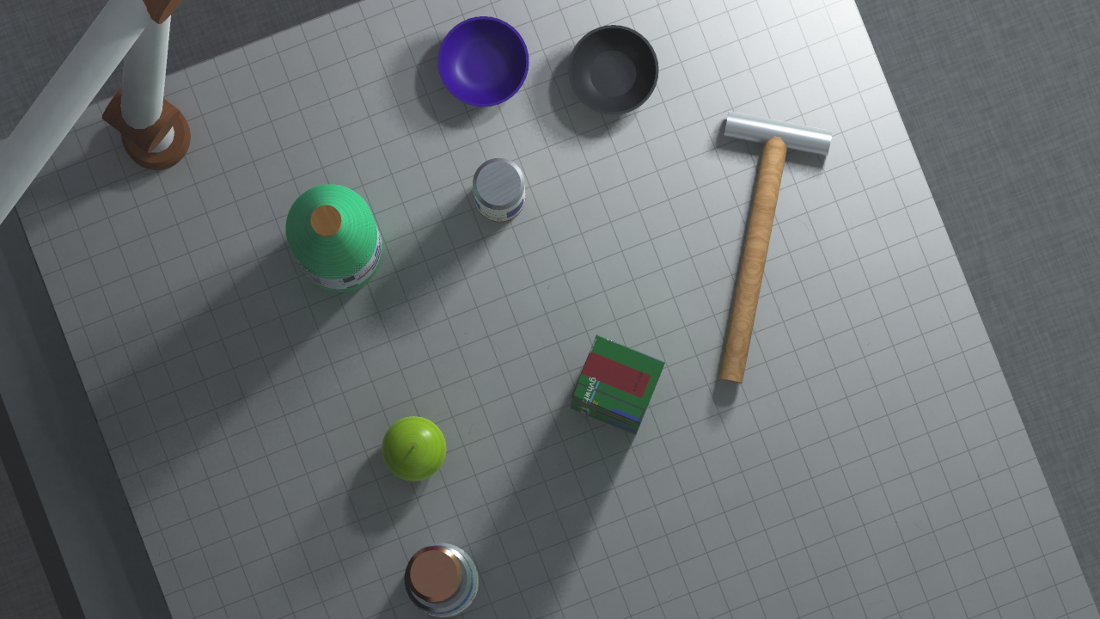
**Question:** Where along the depth axis is the bottle at pixel x=334, y=237, counting from the camera?
**Answer:** 4.35 metres

**Question:** Where along the depth axis is the spot at x=342, y=269, counting from the camera?
**Answer:** 4.40 metres

**Question:** Where along the depth axis is the spot at x=803, y=131, counting from the camera?
**Answer:** 4.62 metres

**Question:** Where along the depth axis is the can at pixel x=498, y=190, counting from the camera?
**Answer:** 4.51 metres

**Question:** Where along the depth axis is the spot at x=606, y=105, counting from the camera?
**Answer:** 4.63 metres

**Question:** Where along the depth axis is the bowl at pixel x=613, y=70, counting from the camera?
**Answer:** 4.65 metres

**Question:** Where along the depth axis is the spot at x=100, y=149, counting from the camera?
**Answer:** 4.64 metres

**Question:** Could you check if the spot at x=116, y=39 is closer to the camera than 6.3 metres? (Y/N)
**Answer:** Y

